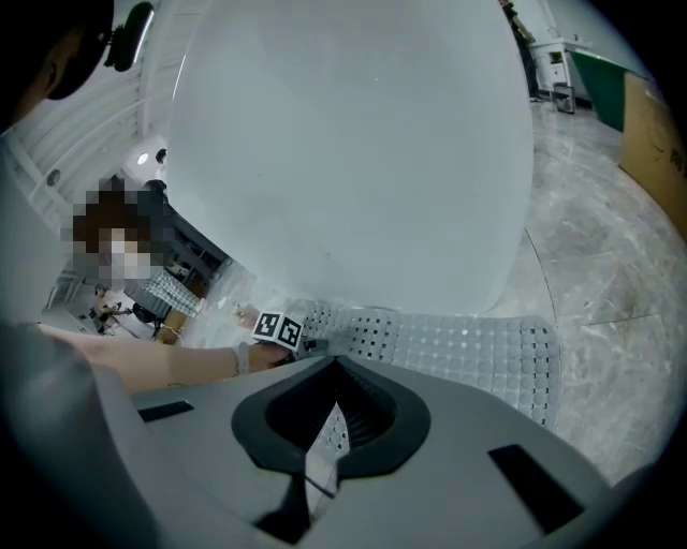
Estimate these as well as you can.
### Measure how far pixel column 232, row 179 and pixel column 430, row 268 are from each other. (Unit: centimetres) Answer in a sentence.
From pixel column 232, row 179 to pixel column 430, row 268 it is 32.6 cm.

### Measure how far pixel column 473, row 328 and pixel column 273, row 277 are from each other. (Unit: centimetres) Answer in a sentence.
From pixel column 473, row 328 to pixel column 273, row 277 it is 56.5 cm.

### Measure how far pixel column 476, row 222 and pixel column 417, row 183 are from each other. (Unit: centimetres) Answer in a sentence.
From pixel column 476, row 222 to pixel column 417, row 183 it is 7.9 cm.

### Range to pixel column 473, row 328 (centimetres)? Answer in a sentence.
The camera is separated from pixel column 473, row 328 by 26.9 cm.

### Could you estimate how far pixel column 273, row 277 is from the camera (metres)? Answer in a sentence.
Seen from the camera, pixel column 273, row 277 lies at a depth of 0.520 m.

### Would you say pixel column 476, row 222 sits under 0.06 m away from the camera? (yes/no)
no

